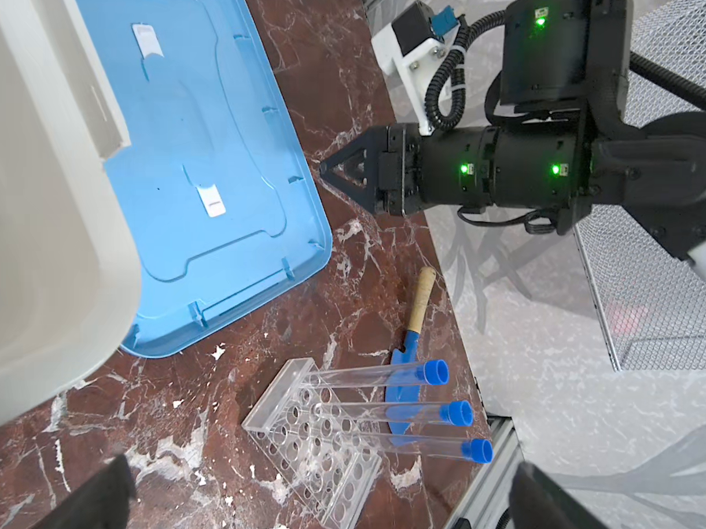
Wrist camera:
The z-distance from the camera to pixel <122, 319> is 0.123 meters.
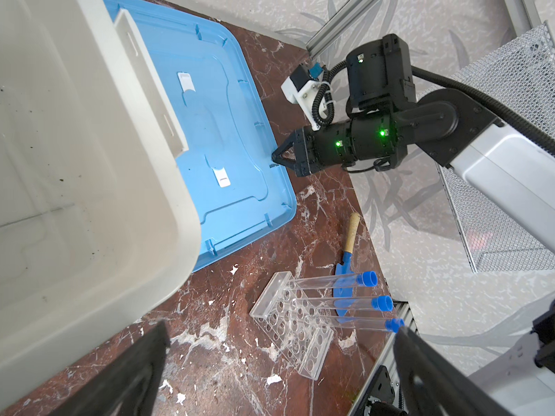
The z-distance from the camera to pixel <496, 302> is 0.526 meters.
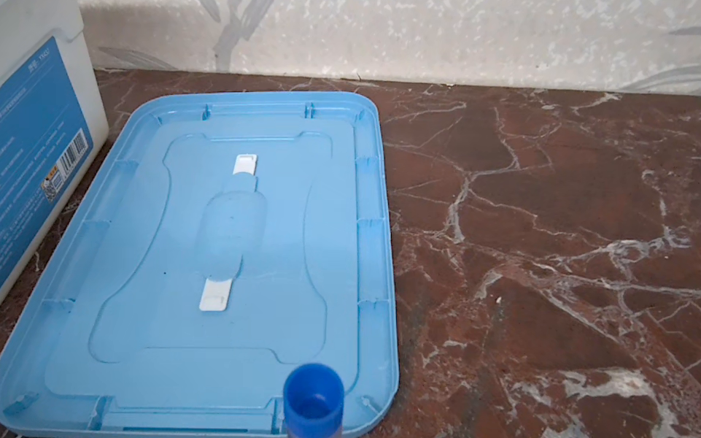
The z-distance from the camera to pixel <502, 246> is 0.383 meters.
